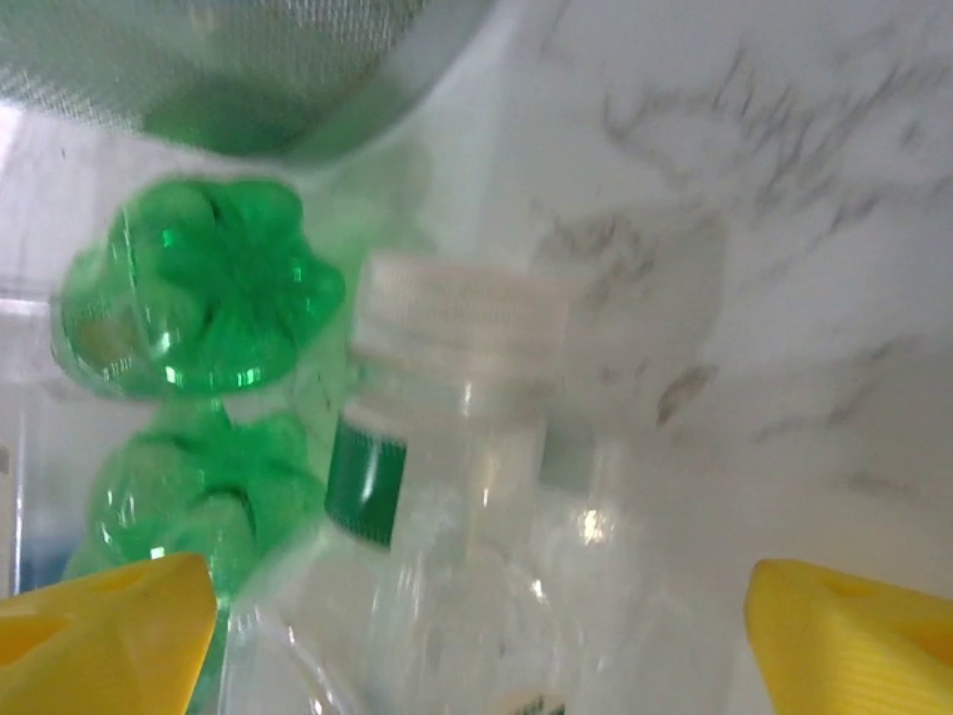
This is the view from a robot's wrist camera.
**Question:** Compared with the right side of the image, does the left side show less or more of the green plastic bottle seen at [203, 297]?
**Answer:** More.

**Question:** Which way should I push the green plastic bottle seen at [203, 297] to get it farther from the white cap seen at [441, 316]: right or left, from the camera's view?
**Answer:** Left.

